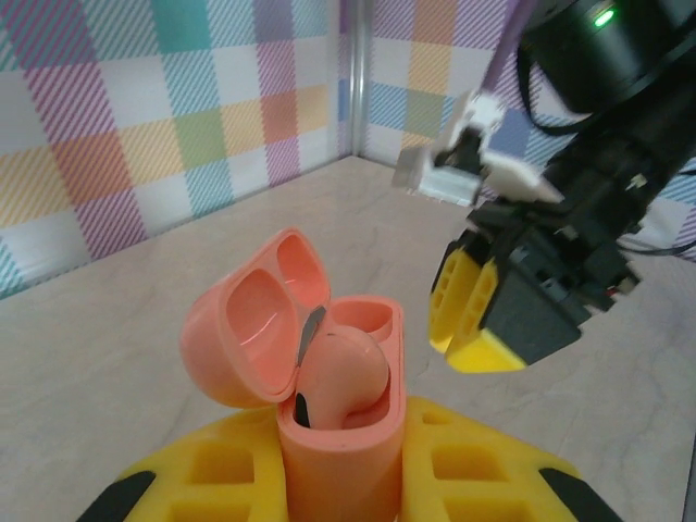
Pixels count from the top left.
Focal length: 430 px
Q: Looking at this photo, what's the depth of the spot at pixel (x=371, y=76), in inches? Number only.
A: 36.0
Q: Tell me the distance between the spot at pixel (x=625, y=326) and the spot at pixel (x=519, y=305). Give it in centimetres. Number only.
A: 40.1
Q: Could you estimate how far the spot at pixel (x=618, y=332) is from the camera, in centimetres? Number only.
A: 50.9
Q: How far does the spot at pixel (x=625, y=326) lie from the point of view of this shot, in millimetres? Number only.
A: 519
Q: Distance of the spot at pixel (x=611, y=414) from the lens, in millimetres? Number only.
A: 411
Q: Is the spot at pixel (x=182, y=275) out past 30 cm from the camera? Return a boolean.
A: true
